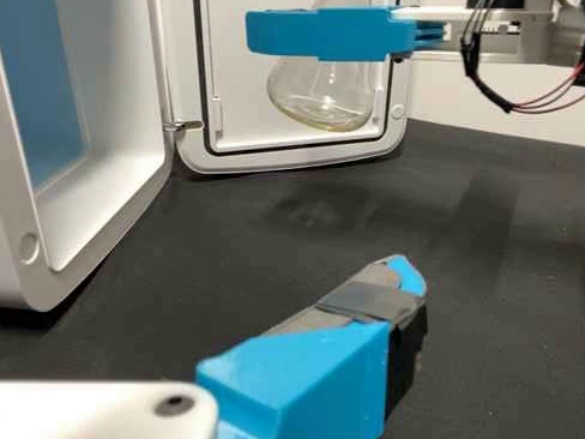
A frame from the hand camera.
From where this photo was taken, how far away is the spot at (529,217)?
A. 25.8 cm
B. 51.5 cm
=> B
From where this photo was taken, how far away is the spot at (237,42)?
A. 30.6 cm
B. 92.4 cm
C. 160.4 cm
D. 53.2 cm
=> D
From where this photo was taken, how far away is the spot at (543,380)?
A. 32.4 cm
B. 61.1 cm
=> A
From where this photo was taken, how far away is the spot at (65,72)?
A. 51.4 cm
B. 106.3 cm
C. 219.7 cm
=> A
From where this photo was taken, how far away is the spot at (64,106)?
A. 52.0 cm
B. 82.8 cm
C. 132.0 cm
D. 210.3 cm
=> A
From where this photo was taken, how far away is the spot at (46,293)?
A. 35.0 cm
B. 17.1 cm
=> A
